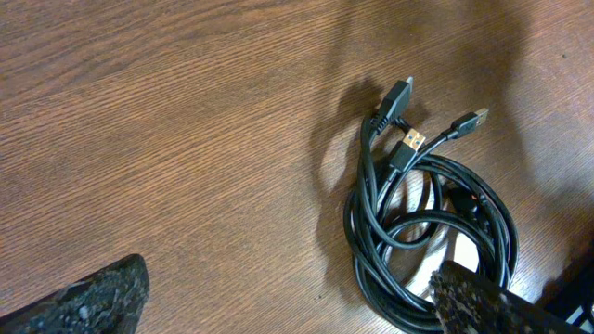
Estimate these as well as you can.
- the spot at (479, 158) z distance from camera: 0.264 m.
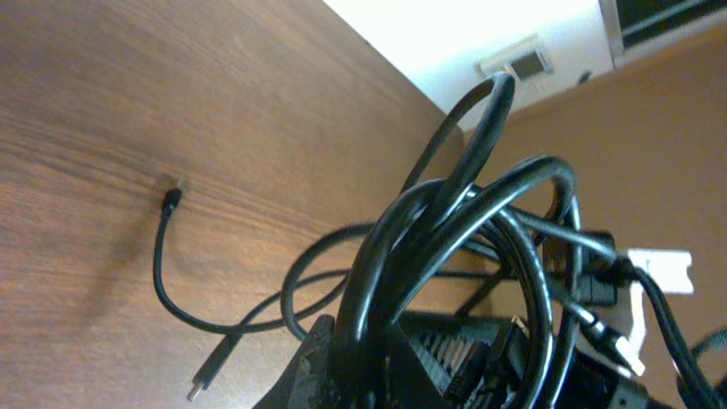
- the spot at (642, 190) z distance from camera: 0.757 m.
